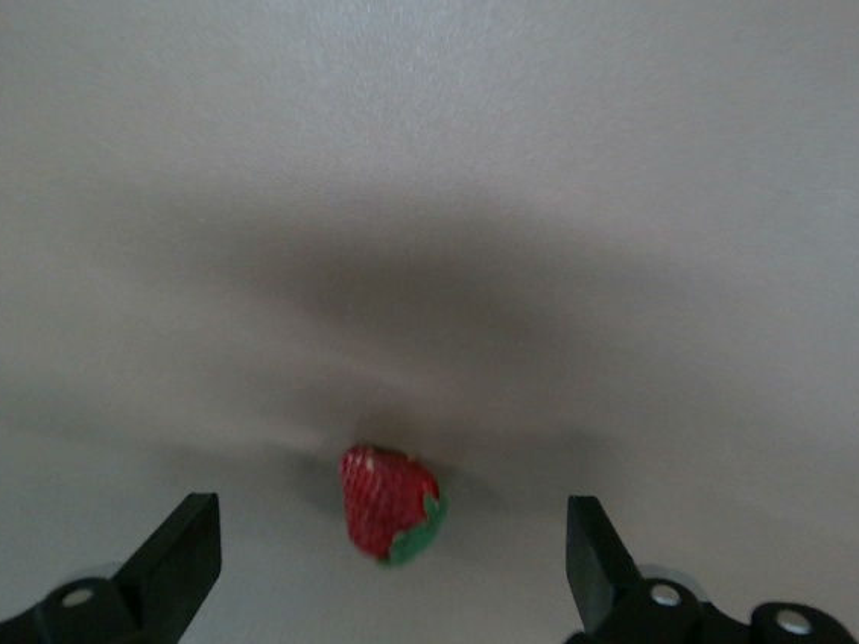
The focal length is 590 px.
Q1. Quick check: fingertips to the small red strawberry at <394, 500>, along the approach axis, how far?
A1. roughly 1.4 centimetres

